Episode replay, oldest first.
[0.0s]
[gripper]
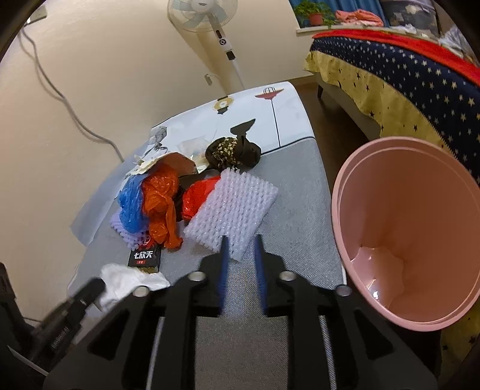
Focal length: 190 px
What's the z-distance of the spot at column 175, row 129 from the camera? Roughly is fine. around 52 cm
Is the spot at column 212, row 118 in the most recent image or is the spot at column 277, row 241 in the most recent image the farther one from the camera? the spot at column 212, row 118 in the most recent image
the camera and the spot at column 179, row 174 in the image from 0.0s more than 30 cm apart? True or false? false
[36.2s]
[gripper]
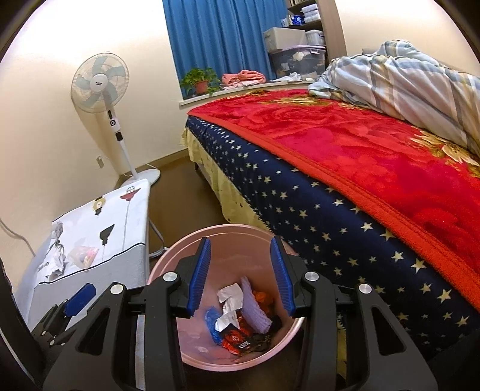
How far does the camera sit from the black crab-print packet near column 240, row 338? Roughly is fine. around 32 cm
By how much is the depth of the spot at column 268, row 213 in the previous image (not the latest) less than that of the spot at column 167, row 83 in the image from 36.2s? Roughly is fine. 105 cm
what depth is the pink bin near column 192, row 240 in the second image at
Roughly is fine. around 34 cm
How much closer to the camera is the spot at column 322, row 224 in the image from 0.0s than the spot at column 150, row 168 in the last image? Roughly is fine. 135 cm
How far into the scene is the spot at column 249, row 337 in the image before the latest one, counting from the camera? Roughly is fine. around 12 cm
